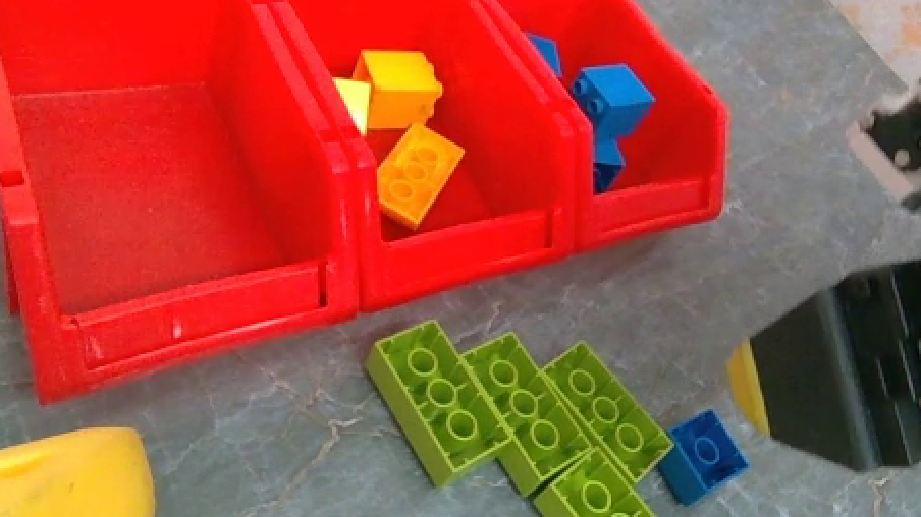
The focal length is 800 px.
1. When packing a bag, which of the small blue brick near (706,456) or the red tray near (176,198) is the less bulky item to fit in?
The small blue brick.
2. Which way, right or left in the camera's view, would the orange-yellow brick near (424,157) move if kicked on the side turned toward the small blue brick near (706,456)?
Left.
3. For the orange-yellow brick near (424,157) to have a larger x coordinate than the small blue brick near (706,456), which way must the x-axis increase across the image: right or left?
Left.
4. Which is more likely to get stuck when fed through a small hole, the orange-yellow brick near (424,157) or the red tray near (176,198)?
The red tray.
